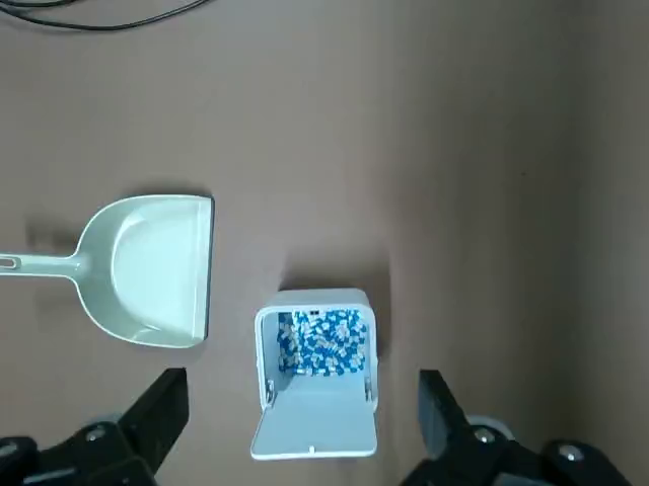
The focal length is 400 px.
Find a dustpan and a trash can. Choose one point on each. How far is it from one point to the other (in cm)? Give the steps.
Dustpan: pixel (152, 269), depth: about 60.8 cm
Trash can: pixel (314, 380), depth: about 58.7 cm
Gap across the image: about 30.1 cm
Depth gap = 60.8 - 58.7 = 2.1 cm
Distance = sqrt(gap across the image^2 + depth gap^2) = sqrt(30.1^2 + 2.1^2) = 30.2 cm
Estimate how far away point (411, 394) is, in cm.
61.1
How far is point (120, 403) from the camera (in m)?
0.633
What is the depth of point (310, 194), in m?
0.586
